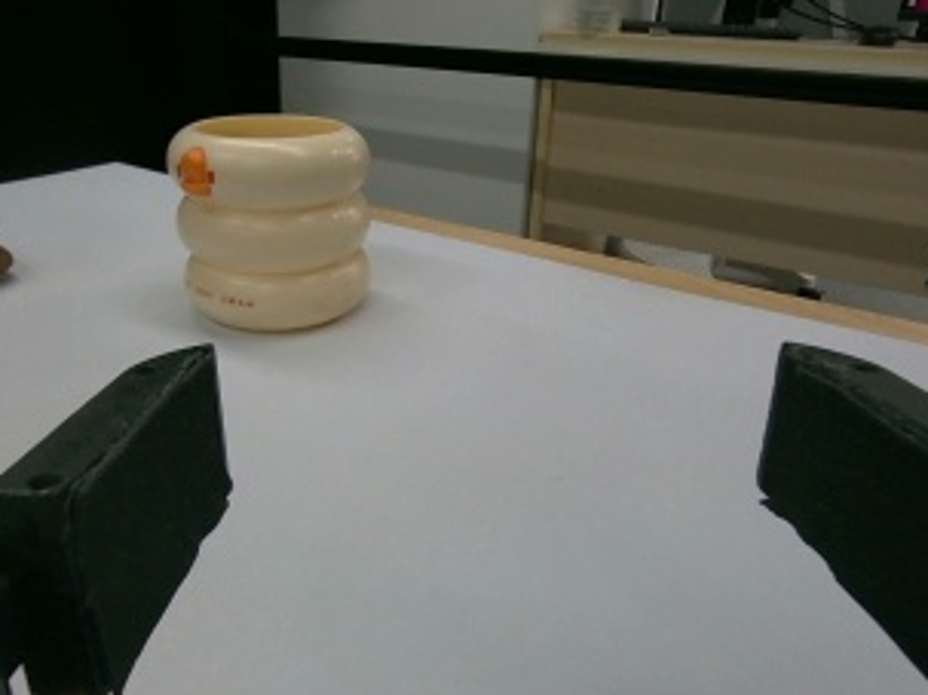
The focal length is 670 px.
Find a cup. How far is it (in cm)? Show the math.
Pixel: (267, 221)
Opposite edges: (179, 223), (369, 223)
Size in the image = 369 - 179 = 190 px
Real size: about 9.6 cm
Depth = focal length * real size / size in the image = 670 * 9.6 / 190 = 33.9 cm
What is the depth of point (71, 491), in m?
0.062
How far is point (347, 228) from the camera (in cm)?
34.6
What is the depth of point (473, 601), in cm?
19.6
